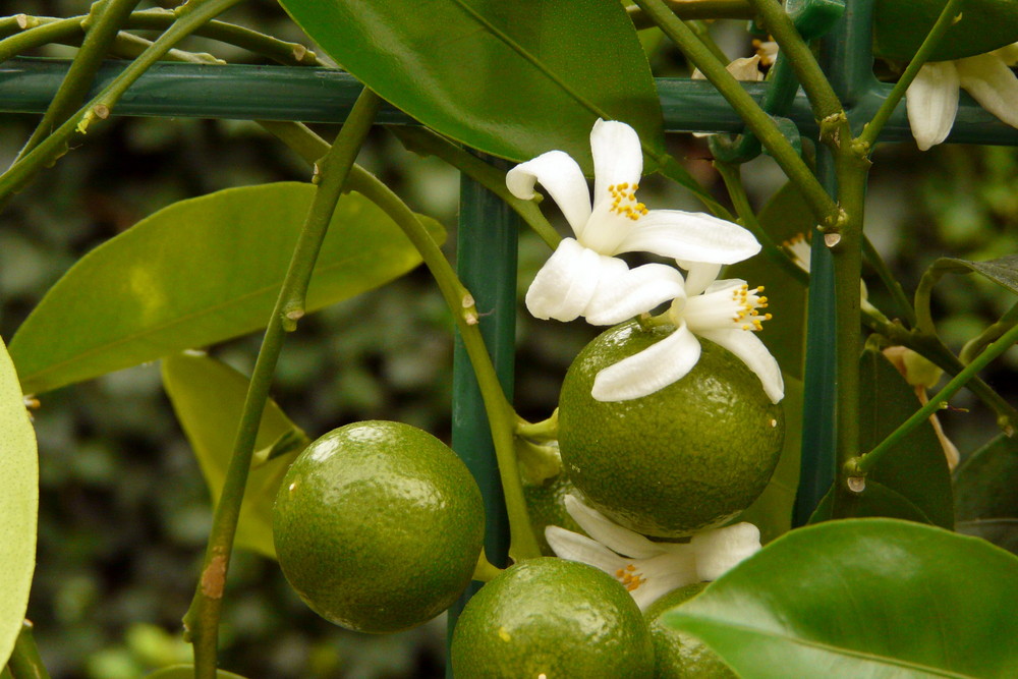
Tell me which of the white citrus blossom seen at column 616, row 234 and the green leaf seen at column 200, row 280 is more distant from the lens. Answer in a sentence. The more distant is the green leaf.
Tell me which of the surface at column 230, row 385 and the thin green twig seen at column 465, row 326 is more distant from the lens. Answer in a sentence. The more distant is the surface at column 230, row 385.
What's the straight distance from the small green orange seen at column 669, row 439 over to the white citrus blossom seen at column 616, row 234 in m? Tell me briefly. Looks like 0.031 meters.
